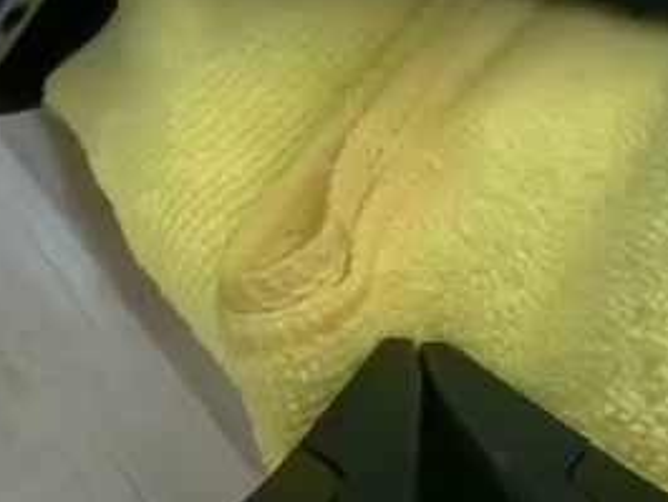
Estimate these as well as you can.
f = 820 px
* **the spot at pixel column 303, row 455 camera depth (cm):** 7
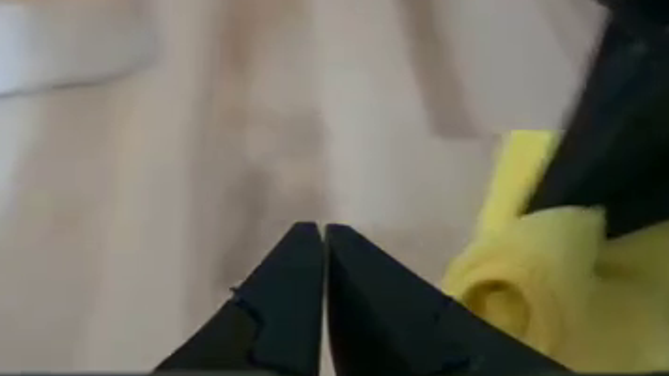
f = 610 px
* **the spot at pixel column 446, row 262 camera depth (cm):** 23
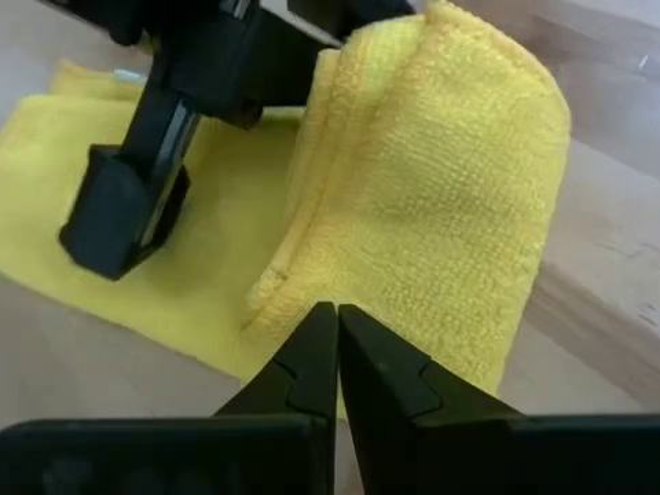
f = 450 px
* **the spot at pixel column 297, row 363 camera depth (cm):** 7
